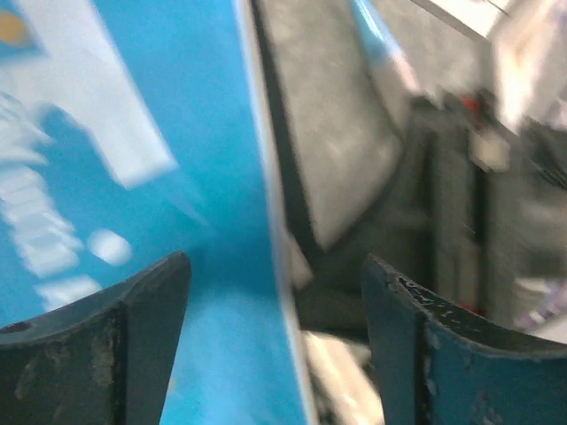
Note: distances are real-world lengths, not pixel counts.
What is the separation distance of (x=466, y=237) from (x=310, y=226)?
0.386 feet

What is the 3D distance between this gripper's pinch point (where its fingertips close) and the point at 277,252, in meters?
0.05

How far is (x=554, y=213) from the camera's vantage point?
123mm

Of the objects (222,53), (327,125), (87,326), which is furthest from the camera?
(327,125)

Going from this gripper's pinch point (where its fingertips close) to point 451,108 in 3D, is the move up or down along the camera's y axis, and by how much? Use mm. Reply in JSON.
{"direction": "up", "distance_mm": 51}

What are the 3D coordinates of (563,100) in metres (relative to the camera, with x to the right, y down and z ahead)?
(0.321, -0.128, 0.427)

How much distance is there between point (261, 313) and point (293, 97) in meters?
0.13

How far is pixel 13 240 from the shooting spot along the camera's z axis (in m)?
0.15

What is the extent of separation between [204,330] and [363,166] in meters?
0.15

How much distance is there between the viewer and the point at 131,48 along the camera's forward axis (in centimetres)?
17.2

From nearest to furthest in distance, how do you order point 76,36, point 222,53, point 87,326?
1. point 87,326
2. point 76,36
3. point 222,53

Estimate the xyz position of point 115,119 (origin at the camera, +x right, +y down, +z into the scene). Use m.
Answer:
(-0.074, -0.041, 0.170)

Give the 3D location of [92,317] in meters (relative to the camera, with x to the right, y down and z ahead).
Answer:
(-0.041, 0.023, 0.083)

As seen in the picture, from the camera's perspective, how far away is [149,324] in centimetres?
10.5

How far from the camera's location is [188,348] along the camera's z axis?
186mm

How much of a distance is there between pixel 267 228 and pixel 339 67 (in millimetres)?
123

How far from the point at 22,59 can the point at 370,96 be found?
0.20 m

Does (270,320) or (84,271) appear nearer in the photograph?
(84,271)

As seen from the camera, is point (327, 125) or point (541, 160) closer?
point (541, 160)

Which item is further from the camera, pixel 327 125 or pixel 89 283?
pixel 327 125

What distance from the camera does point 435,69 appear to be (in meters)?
0.30

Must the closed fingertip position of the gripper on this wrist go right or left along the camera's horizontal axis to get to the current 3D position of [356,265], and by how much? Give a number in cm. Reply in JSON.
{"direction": "right", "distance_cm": 3.3}

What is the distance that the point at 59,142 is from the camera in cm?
16.0

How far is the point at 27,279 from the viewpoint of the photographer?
15.5 cm

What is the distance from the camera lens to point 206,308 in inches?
7.44

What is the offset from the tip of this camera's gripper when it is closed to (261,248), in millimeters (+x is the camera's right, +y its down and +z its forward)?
(-8, 0, 49)

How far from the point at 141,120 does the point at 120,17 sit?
46 mm
